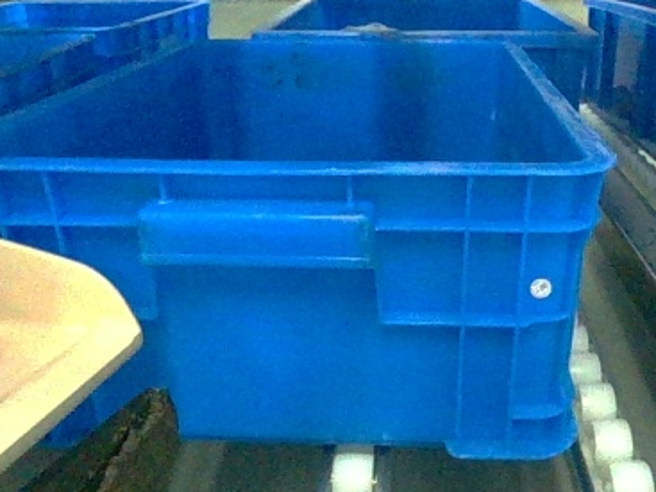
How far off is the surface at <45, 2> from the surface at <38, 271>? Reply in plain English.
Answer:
Roughly 94.0 centimetres in a straight line.
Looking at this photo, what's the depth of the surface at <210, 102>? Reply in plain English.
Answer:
I'd estimate 71.9 centimetres.
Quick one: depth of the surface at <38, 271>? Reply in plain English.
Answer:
Depth: 33.4 centimetres.
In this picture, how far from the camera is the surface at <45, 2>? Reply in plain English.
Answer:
Looks like 113.8 centimetres.
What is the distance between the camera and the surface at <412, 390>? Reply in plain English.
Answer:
The depth is 35.9 centimetres.
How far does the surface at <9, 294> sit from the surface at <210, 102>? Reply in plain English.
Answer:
About 41.4 centimetres.
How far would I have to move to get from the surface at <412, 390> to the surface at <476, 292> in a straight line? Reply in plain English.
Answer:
Somewhere around 6.5 centimetres.
